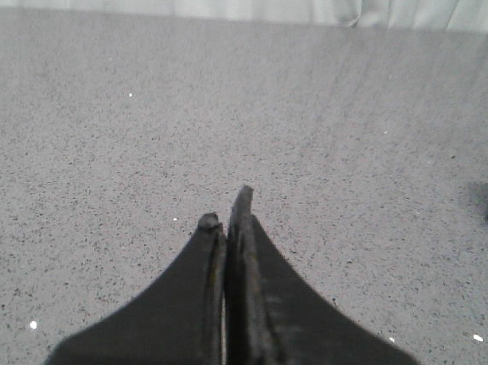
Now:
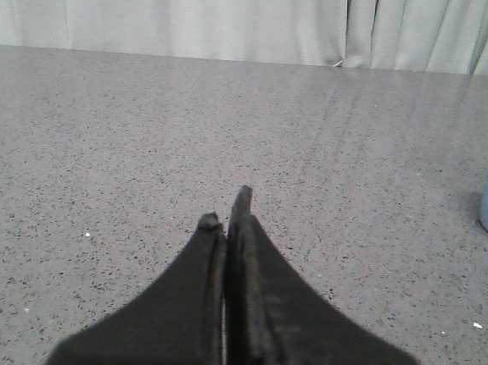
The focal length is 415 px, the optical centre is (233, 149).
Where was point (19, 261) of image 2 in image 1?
[25, 270]
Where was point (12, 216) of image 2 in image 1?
[15, 218]
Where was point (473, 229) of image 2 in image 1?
[481, 228]
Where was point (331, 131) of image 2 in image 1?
[341, 110]
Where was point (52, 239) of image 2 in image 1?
[56, 244]
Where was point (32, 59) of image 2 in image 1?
[29, 25]
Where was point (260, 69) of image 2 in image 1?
[269, 31]
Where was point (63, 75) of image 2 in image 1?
[62, 45]
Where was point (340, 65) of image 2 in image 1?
[355, 25]
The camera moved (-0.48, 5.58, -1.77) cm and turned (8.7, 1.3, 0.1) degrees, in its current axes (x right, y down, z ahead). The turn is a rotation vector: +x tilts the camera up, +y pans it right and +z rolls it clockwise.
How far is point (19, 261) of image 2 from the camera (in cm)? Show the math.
Match in image 1: (25, 270)
Lens distortion: small
With the camera's turn undone = (25, 270) rotated by (-8.7, -1.3, -0.1) degrees = (1, 345)
Parallax in y = 345 - 261 = 84 px
Pixels from centre = 345 - 149 = 196 px
Depth = (focal length * move down - pixels from centre * move ahead) / parallax = (415 * 5.58 - 196 * (-1.77)) / 84 = (2315.7 - (-346.92)) / 84 = 2662.62 / 84 = 31.7 cm
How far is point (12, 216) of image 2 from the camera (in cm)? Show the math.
Match in image 1: (15, 218)
Lens distortion: small
With the camera's turn undone = (15, 218) rotated by (-8.7, -1.3, -0.1) degrees = (-6, 287)
Parallax in y = 287 - 216 = 71 px
Pixels from centre = 287 - 149 = 138 px
Depth = (focal length * move down - pixels from centre * move ahead) / parallax = (415 * 5.58 - 138 * (-1.77)) / 71 = (2315.7 - (-244.26)) / 71 = 2559.96 / 71 = 36.1 cm
